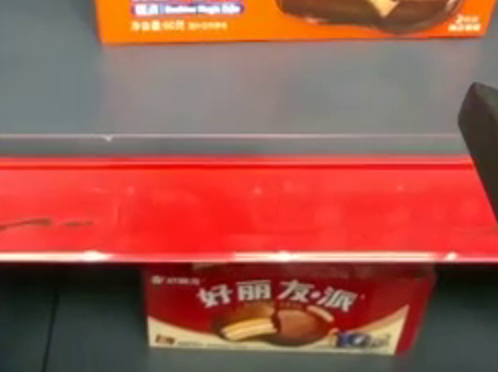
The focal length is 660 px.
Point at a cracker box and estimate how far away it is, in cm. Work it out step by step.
Position in the image: (321, 309)
Opposite edges: (146, 304), (422, 310)
Apparent size = √((422 − 146)² + (310 − 304)²) = 276 px
Real size ≈ 26.1 cm
Distance = focal length × real size ÷ apparent size = 660 × 26.1 ÷ 276 = 62.4 cm
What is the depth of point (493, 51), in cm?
30.3
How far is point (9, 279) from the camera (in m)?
0.713
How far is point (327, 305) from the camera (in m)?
0.615
